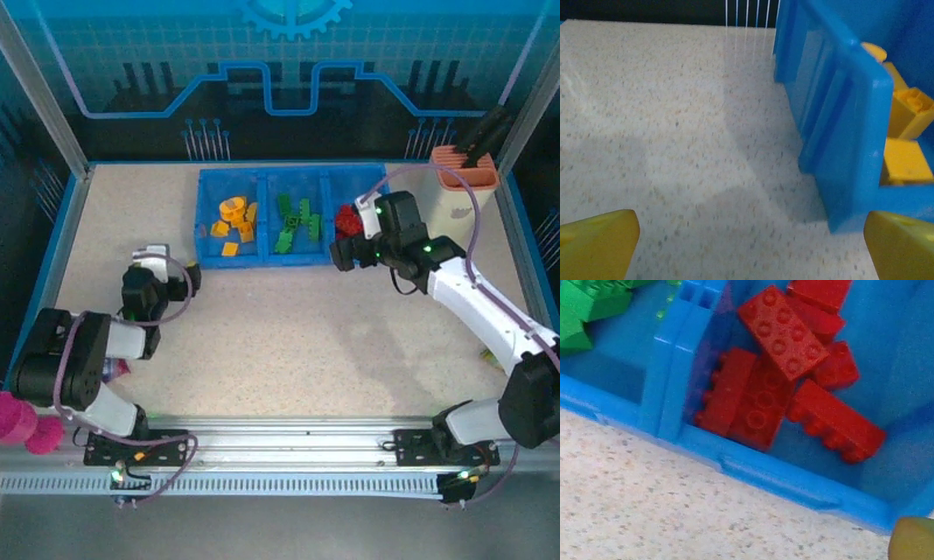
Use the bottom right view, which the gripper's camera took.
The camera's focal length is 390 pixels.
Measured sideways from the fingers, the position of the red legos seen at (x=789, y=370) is 63 mm to the right.
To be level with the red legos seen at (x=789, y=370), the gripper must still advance 169 mm.
